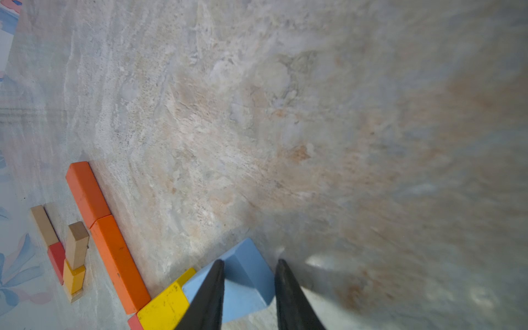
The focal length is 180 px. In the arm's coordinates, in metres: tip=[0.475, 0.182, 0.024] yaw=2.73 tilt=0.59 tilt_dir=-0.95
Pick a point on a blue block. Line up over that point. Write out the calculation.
Blue block: pixel (248, 284)
Spot straight below the gripper: (253, 270)
Offset right in the picture: about 0.001 m
Offset up in the picture: about -0.004 m
Picture right, in the arm's axes = (cos(yaw), sin(yaw)) = (cos(2.73), sin(2.73)) = (-0.916, 0.400)
Picture up, in the arm's axes = (-sin(yaw), cos(yaw)) = (-0.400, -0.916)
Move = offset right * picture right + offset up * picture up = 0.001 * (-0.916, 0.400) + (-0.004) * (-0.400, -0.916) = (0.001, 0.004) m
New position = tip + move = (0.475, 0.182) + (0.001, 0.004) = (0.476, 0.186) m
Length of the move = sqrt(0.001^2 + 0.004^2) = 0.004 m
Lined up to begin with (within 0.02 m)? 0.004 < 0.02, so yes
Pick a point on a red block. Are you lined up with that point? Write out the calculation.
Red block: pixel (55, 250)
Spot straight below the gripper: (253, 270)
Offset right in the picture: about -0.377 m
Offset up in the picture: about -0.119 m (as if seen from straight overhead; perspective puts the point's pixel above the landing spot)
Picture right, in the arm's axes = (cos(yaw), sin(yaw)) = (cos(2.73), sin(2.73)) = (-0.916, 0.400)
Picture up, in the arm's axes = (-sin(yaw), cos(yaw)) = (-0.400, -0.916)
Move = offset right * picture right + offset up * picture up = -0.377 * (-0.916, 0.400) + (-0.119) * (-0.400, -0.916) = (0.393, -0.042) m
New position = tip + move = (0.475, 0.182) + (0.393, -0.042) = (0.868, 0.140) m
Length of the move = sqrt(0.393^2 + (-0.042)^2) = 0.395 m
Lined up (within 0.02 m)? 0.395 >= 0.02, so no
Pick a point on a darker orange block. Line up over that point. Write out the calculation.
Darker orange block: pixel (127, 281)
Spot straight below the gripper: (253, 270)
Offset right in the picture: about -0.135 m
Offset up in the picture: about -0.065 m
Picture right, in the arm's axes = (cos(yaw), sin(yaw)) = (cos(2.73), sin(2.73)) = (-0.916, 0.400)
Picture up, in the arm's axes = (-sin(yaw), cos(yaw)) = (-0.400, -0.916)
Move = offset right * picture right + offset up * picture up = -0.135 * (-0.916, 0.400) + (-0.065) * (-0.400, -0.916) = (0.150, 0.006) m
New position = tip + move = (0.475, 0.182) + (0.150, 0.006) = (0.625, 0.188) m
Length of the move = sqrt(0.150^2 + 0.006^2) = 0.150 m
Lined up to begin with (within 0.02 m)? 0.150 >= 0.02, so no
